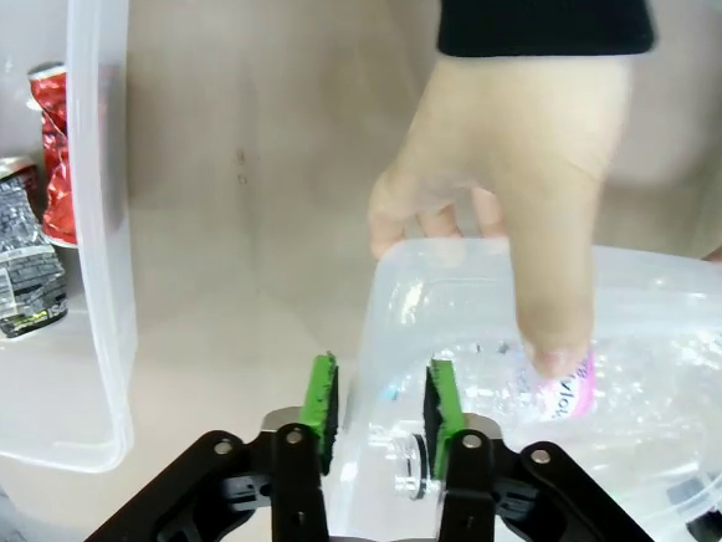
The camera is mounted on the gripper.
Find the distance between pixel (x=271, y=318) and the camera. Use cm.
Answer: Approximately 29.7 centimeters.
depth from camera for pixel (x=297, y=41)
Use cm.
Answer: Approximately 22.1 centimeters.
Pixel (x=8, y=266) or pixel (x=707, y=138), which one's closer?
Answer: Pixel (x=8, y=266).
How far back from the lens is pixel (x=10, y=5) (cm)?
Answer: Approximately 17.7 centimeters.
